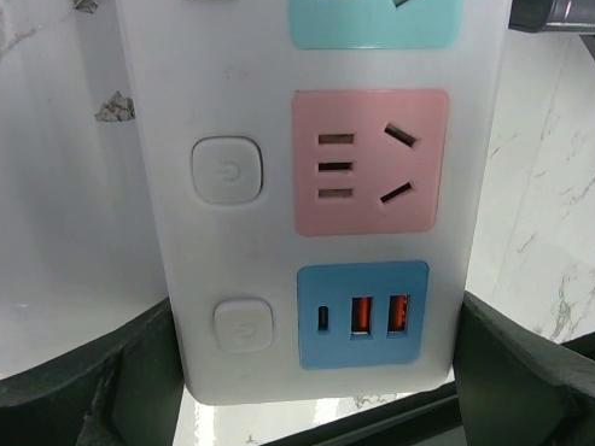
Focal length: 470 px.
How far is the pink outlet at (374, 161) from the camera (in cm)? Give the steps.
Physical size ≈ 3.3 cm
Edges: (294, 163), (441, 161)
Size in the image = sqrt((441 - 294)^2 + (163 - 161)^2) = 147 px
Distance from the camera = focal length * physical size / size in the image = 470 * 3.3 / 147 = 10.6 cm
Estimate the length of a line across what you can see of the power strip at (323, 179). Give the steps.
Physical size ≈ 7.4 cm
Edges: (150, 179), (480, 179)
Size in the image = 480 - 150 = 330 px
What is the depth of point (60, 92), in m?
0.111
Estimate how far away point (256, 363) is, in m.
0.128
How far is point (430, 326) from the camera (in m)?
0.128
